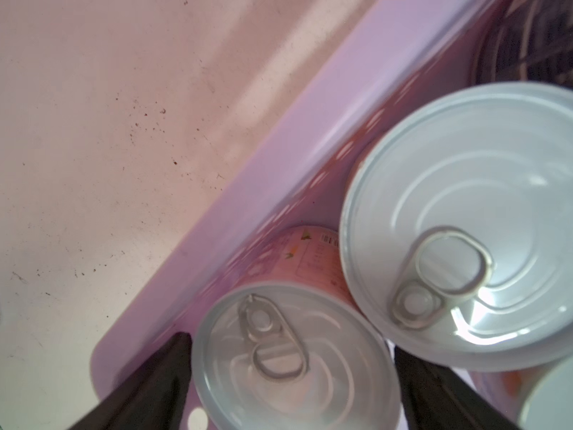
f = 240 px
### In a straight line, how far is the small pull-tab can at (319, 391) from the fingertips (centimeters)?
1.7 cm

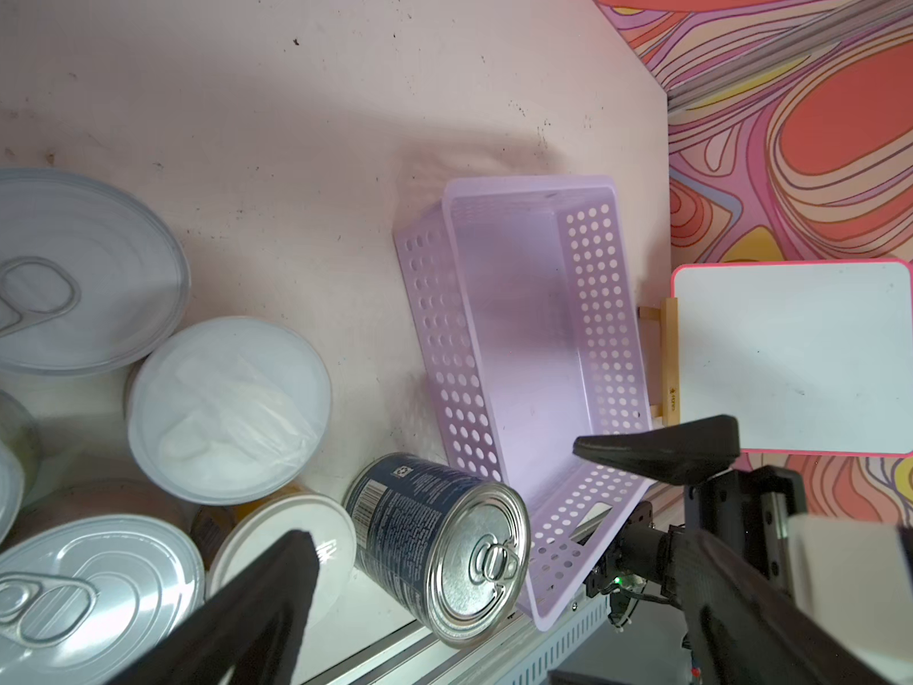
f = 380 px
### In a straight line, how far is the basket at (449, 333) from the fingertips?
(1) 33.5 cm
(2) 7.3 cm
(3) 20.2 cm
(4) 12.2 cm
3

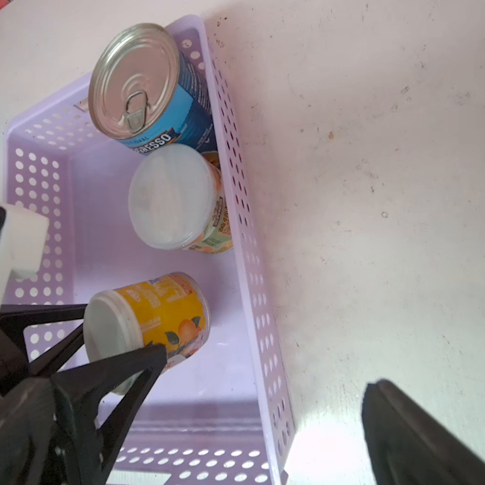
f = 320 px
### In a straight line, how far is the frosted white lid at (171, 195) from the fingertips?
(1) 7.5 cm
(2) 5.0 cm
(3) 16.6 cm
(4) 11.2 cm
3

